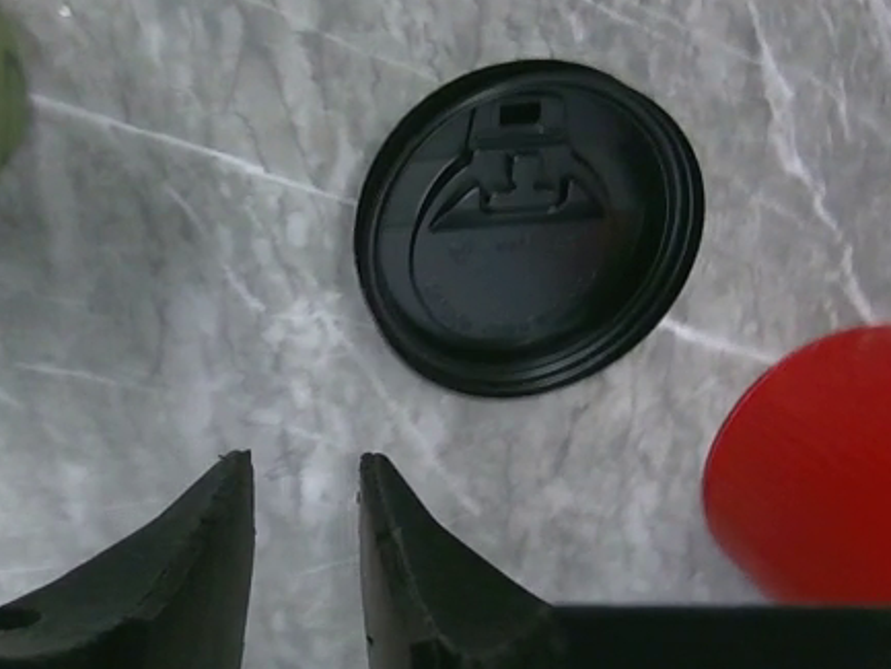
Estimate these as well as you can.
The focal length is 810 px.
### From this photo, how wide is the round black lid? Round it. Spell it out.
nine centimetres

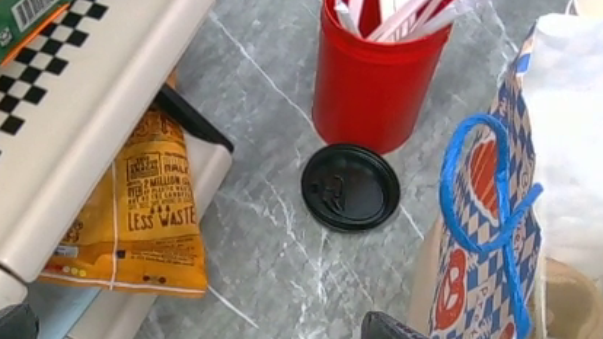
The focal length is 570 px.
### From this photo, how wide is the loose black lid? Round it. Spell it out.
nine centimetres

